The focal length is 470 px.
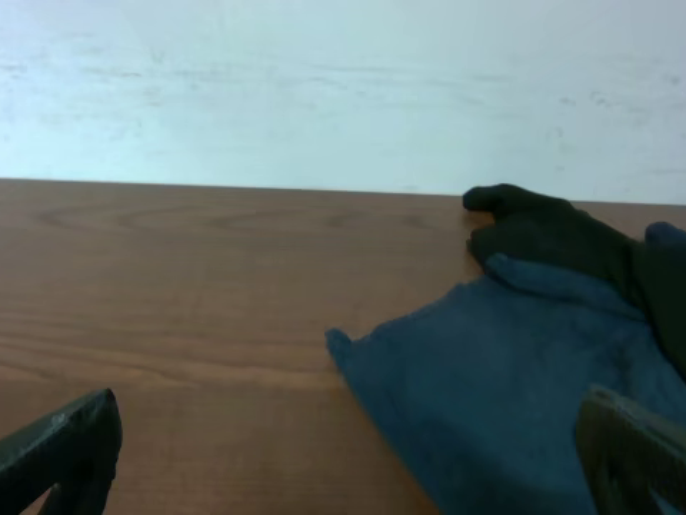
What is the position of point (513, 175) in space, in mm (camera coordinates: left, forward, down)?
(-221, 599, -106)

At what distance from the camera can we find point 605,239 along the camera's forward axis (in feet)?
1.47

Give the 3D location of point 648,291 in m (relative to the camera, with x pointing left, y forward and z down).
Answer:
(-0.234, 0.353, 0.026)

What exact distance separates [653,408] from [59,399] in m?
0.38

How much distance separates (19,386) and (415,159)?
1.533ft

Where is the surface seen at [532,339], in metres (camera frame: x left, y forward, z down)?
(-0.148, 0.362, 0.064)

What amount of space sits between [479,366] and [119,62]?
0.51m

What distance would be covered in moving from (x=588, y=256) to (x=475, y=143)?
0.21 meters

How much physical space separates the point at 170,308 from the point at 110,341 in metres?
0.05

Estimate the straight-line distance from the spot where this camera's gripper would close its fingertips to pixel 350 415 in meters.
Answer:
0.22

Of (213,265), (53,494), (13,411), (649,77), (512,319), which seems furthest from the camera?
(649,77)

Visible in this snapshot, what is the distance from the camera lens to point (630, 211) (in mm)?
593

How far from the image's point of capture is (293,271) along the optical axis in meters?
0.45

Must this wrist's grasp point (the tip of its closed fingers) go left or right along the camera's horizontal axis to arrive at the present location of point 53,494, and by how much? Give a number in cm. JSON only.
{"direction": "left", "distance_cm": 5.2}

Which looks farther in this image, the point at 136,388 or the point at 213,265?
the point at 213,265

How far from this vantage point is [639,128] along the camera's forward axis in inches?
22.32

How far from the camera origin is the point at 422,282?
1.442 feet

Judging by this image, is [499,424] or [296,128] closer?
[499,424]

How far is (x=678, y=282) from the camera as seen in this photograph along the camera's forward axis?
0.36 m

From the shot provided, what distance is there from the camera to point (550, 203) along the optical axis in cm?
51.6

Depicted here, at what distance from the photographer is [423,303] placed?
0.41 meters

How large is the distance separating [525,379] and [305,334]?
0.17 metres

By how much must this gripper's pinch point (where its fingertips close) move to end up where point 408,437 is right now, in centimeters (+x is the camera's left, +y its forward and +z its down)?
(-4.1, 19.3, 7.7)

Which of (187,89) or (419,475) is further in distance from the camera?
(187,89)

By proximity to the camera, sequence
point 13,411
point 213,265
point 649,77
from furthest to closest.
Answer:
point 649,77 → point 213,265 → point 13,411

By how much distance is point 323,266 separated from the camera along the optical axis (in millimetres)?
457

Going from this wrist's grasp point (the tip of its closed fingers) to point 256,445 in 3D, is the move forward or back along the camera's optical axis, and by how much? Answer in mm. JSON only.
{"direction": "forward", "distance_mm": 187}
